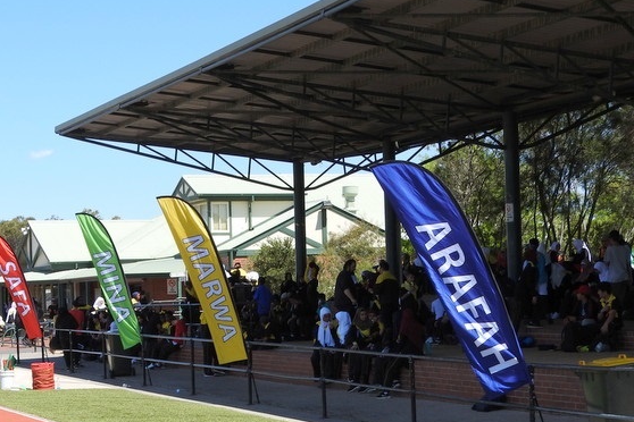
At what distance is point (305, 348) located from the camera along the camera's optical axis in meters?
16.5

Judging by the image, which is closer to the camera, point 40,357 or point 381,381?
point 381,381

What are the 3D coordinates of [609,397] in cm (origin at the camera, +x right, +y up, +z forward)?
(298, -190, 1107)

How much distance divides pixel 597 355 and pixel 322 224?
3539 centimetres

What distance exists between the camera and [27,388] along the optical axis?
21.1 metres

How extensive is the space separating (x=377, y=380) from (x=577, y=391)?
4.07m

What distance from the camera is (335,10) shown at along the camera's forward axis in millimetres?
16126

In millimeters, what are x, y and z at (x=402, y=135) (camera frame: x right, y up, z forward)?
(2216, 1953, 28020)

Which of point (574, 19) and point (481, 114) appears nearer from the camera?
point (574, 19)

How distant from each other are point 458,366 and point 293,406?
117 inches

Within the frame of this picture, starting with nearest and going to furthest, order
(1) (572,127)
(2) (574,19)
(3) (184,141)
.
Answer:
(2) (574,19) < (1) (572,127) < (3) (184,141)

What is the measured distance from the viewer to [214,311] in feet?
58.8

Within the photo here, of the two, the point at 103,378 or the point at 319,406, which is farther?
the point at 103,378

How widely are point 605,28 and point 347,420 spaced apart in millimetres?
7939

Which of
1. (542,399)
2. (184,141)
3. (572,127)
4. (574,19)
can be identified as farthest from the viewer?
(184,141)

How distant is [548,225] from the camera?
37003 mm

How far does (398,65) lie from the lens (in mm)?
21241

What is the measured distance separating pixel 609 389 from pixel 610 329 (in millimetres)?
5972

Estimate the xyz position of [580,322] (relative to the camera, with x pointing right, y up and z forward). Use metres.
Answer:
(4.24, -1.80, 17.53)

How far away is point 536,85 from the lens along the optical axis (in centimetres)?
2255

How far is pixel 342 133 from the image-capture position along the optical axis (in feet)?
94.1

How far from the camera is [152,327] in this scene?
26.1 m

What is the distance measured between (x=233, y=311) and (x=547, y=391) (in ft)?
18.2
